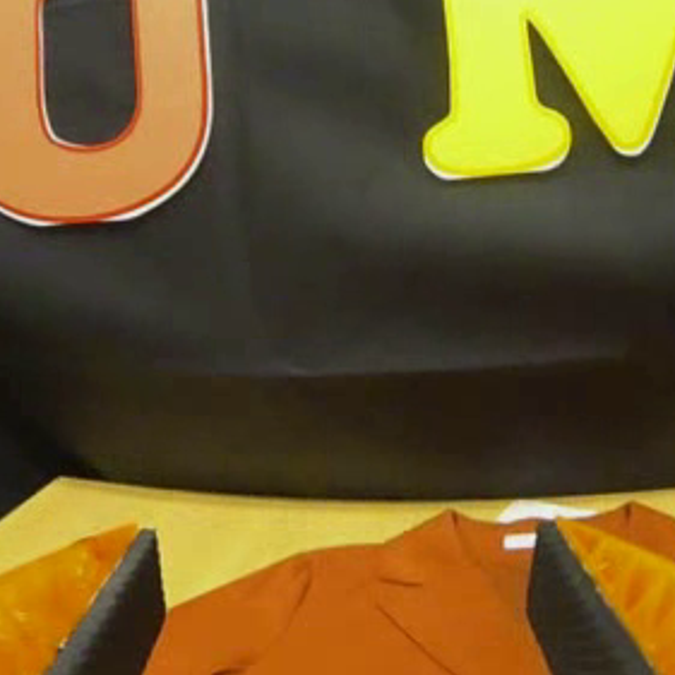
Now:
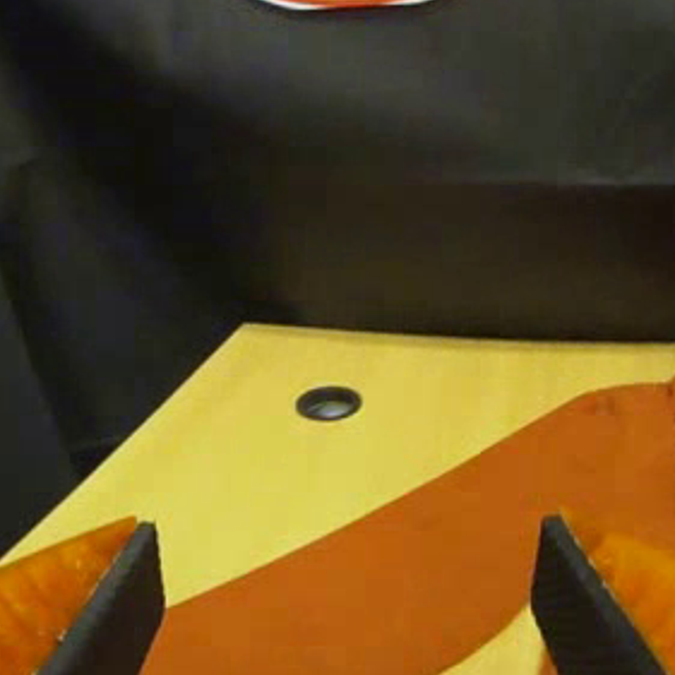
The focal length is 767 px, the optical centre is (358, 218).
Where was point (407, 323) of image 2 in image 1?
[183, 481]
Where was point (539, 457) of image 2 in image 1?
[229, 619]
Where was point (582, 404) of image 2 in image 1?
[304, 561]
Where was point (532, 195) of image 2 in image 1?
[244, 382]
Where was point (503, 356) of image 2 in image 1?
[262, 512]
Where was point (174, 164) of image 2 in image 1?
out of view
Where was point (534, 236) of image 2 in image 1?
[257, 416]
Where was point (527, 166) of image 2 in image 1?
[234, 358]
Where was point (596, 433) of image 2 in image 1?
[289, 599]
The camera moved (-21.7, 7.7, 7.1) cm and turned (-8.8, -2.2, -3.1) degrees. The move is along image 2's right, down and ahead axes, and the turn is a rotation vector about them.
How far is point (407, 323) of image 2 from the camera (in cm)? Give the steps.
In image 1: (183, 481)
Lens distortion: too large to triangulate
Depth ≈ 71.2 cm
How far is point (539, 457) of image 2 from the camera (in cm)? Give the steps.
In image 1: (229, 619)
Lens distortion: too large to triangulate
Depth ≈ 49.0 cm
